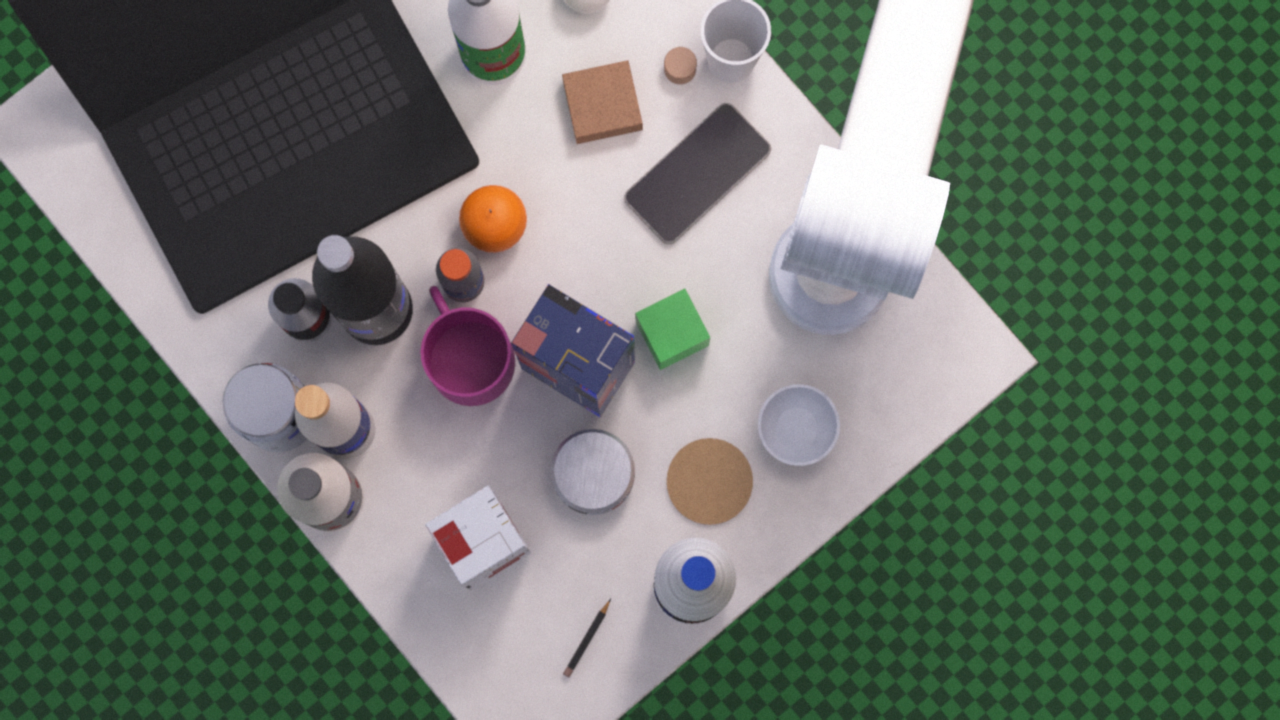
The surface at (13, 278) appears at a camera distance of 3.0 m.
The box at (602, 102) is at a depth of 2.2 m.
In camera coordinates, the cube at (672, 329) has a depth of 2.1 m.
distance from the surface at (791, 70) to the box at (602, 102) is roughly 0.9 m
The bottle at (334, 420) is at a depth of 2.0 m.
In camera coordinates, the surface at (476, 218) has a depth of 2.1 m.
